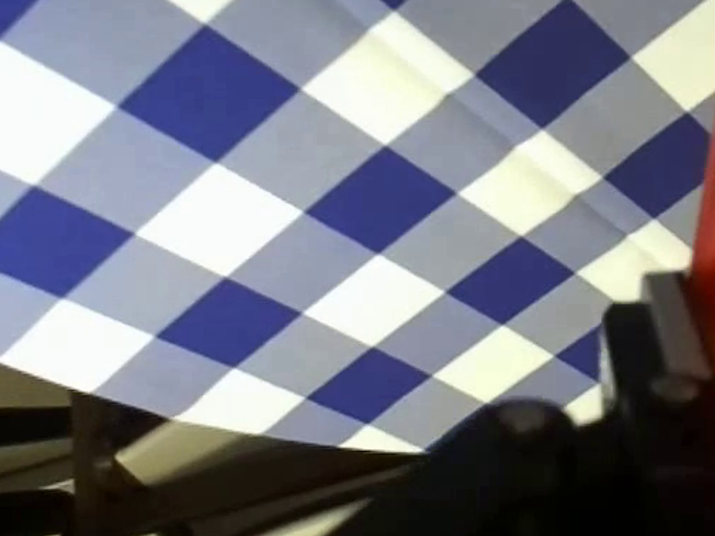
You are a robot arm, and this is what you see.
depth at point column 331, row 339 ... 47.3 centimetres
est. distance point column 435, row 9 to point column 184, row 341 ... 18.7 centimetres
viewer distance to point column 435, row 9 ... 35.1 centimetres
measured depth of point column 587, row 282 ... 47.0 centimetres
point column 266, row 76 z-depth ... 36.3 centimetres
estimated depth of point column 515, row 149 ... 40.4 centimetres
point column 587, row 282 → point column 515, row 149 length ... 9.6 centimetres
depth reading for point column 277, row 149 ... 38.8 centimetres
